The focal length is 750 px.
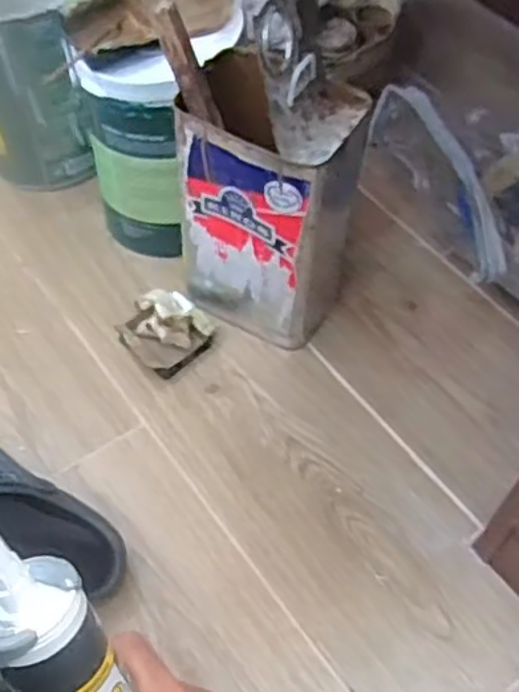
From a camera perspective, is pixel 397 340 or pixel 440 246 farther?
pixel 440 246

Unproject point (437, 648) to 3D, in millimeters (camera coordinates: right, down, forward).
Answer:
(156, 269, 639)

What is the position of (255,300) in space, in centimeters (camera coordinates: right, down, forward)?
(-0.7, -4.0, 80.2)

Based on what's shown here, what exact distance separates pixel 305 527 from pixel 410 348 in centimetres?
24.4

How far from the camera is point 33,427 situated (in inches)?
30.13

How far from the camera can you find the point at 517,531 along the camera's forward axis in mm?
637

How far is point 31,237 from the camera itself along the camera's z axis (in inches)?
37.42

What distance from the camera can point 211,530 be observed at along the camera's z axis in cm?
69.9

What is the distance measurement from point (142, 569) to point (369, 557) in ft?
0.70

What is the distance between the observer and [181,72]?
0.69 metres

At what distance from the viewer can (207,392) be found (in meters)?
0.79

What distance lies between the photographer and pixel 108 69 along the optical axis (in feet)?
2.50

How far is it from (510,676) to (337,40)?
30.55 inches

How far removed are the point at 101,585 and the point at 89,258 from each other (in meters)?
0.43

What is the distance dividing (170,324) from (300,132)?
0.783 feet

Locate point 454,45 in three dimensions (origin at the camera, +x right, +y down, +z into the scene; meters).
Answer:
(0.256, -0.390, 1.146)

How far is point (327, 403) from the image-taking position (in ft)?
2.61

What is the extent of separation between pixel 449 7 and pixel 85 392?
2.445ft

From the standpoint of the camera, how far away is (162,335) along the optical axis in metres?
0.81

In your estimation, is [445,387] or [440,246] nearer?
[445,387]
